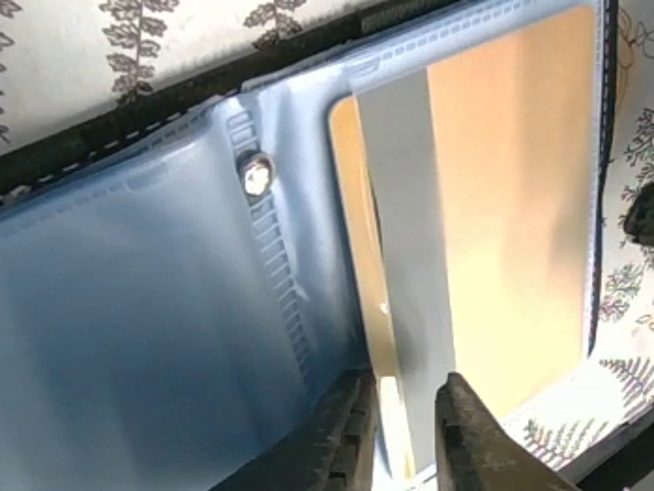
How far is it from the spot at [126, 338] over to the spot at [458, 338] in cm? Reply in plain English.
My estimate is 6.8 cm.
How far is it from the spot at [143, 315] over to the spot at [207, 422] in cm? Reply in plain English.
My estimate is 2.2 cm.
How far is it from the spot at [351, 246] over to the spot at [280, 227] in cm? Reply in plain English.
My estimate is 1.4 cm.
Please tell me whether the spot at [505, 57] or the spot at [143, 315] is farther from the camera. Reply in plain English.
The more distant is the spot at [505, 57].
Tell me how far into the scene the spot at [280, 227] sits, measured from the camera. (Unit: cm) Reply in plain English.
12.3 cm.
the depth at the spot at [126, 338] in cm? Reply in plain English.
The spot at [126, 338] sits about 11.1 cm away.
